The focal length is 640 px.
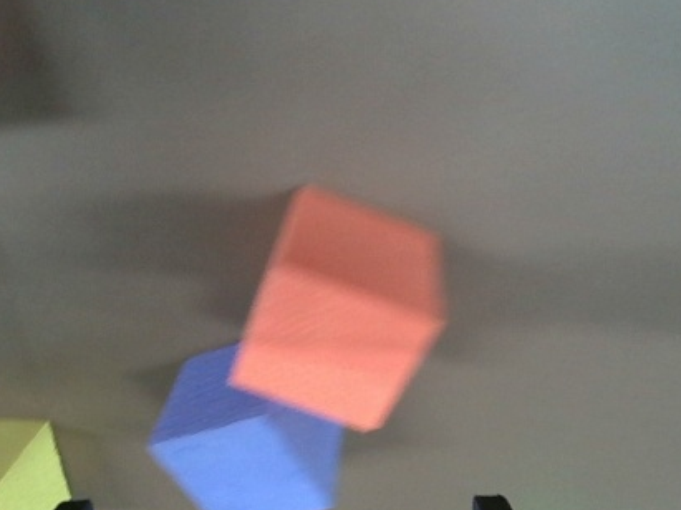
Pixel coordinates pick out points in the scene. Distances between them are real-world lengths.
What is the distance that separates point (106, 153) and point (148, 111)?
2.8 centimetres

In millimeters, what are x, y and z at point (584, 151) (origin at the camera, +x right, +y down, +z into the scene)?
(92, -39, 244)

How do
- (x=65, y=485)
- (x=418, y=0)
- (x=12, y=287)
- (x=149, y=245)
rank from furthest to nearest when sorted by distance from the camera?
(x=65, y=485)
(x=12, y=287)
(x=149, y=245)
(x=418, y=0)

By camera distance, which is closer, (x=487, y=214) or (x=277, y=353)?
(x=277, y=353)

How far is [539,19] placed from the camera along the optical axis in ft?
0.728

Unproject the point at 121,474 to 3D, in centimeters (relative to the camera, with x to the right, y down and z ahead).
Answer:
(-13.0, 13.0, 37.3)

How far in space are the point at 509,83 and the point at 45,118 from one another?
183 mm

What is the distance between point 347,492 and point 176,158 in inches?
8.39

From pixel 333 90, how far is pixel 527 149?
0.253 ft

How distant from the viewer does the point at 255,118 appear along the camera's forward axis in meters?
0.250

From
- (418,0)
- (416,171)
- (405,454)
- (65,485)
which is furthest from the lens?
(65,485)

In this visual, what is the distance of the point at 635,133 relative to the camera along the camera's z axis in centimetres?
23.9

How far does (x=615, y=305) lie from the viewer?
27.8cm

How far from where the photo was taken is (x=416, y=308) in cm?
22.4

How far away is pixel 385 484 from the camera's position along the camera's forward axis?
13.95 inches

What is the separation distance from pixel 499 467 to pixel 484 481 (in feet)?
0.043

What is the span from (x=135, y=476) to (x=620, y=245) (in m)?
0.293

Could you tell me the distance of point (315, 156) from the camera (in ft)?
0.840

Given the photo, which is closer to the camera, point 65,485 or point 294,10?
point 294,10

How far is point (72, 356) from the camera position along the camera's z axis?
0.327 meters

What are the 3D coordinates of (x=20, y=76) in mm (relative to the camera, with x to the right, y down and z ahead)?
(-126, -70, 251)

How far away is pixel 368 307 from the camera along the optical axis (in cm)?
21.9

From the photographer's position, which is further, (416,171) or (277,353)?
(416,171)
